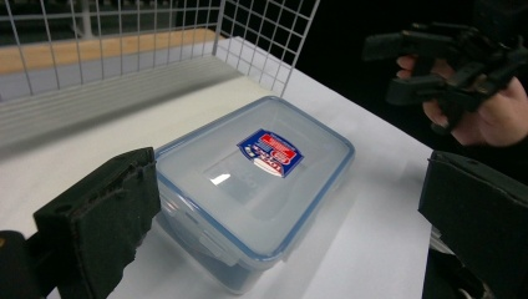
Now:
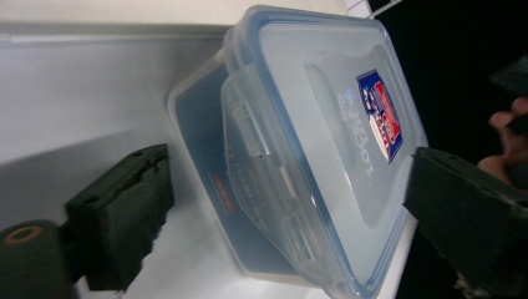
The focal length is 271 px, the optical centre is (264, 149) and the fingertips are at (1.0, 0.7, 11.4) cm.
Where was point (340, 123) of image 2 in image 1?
[230, 181]
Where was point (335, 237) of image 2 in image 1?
[227, 233]
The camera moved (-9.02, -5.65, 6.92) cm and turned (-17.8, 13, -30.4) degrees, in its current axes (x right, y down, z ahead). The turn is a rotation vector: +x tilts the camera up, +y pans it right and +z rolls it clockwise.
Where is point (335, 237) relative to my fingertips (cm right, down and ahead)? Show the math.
Match in image 1: (227, 233)
Lens distortion: small
Without the rotation = (227, 233) rotated by (17.8, -13, 30.4) degrees = (148, 105)
Disparity in x = 148 - 335 = -187 px
Pixels from centre = 148 - 264 = -116 px
Depth = (focal length · move right - pixels from centre · move ahead) / disparity = (271 · (-9.02) - (-116) · 6.92) / (-187) = (-2444.42 - (-802.72)) / (-187) = -1641.7 / (-187) = 8.8 cm
Right of the camera = (x - centre x) · depth / focal length = (335 - 264) · 8.8 / 271 = 2.3 cm
Down from the camera = (y - centre y) · depth / focal length = (237 - 149) · 8.8 / 271 = 2.9 cm
From the fingertips = (right, down, depth) - fingertips = (2.3, 2.9, 8.8) - (1.0, 0.7, 11.4) = (1.3, 2.2, -2.6) cm
If I closed now, would that point be between the fingertips? maybe
